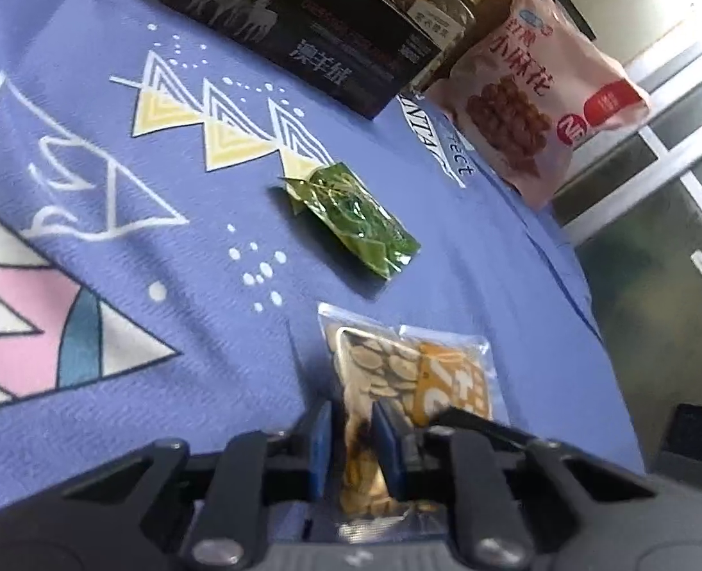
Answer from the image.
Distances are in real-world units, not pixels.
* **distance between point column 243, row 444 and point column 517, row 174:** 57.3 cm
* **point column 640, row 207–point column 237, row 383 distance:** 71.5 cm
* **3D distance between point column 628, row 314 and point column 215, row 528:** 71.7 cm
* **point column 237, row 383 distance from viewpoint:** 14.7 cm
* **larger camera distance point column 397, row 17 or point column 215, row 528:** Point column 397, row 17
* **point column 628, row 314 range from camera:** 63.1 cm
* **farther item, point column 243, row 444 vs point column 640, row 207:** Point column 640, row 207
